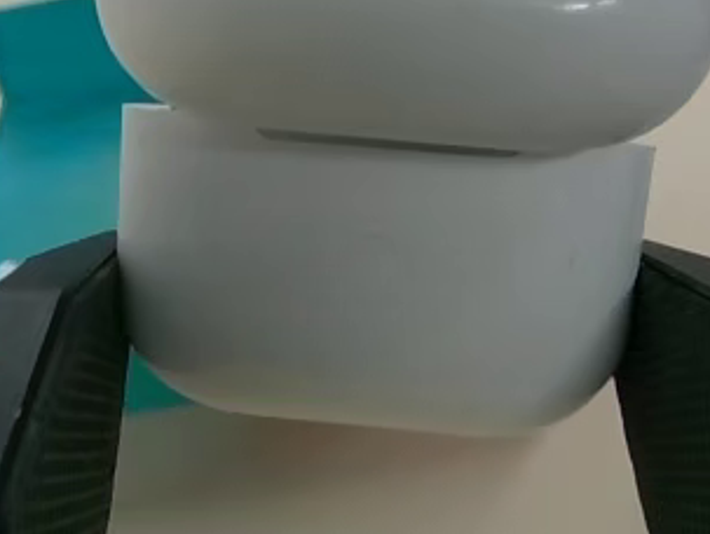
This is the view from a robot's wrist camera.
The range from the camera to the case at (392, 228) is 82 mm.
The z-distance from the camera to point (413, 55) is 74 mm.
Looking through the camera, point (671, 76) is about 77 mm away.
Point (303, 286) has a depth from the camera of 84 mm.
